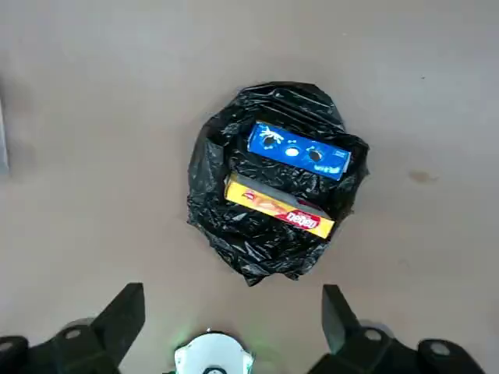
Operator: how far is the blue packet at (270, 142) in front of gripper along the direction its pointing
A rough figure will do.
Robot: Close to 37 cm.
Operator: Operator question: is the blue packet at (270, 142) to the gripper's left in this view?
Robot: No
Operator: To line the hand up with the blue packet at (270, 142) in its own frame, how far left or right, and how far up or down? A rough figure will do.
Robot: Move 4 cm right and 9 cm up.
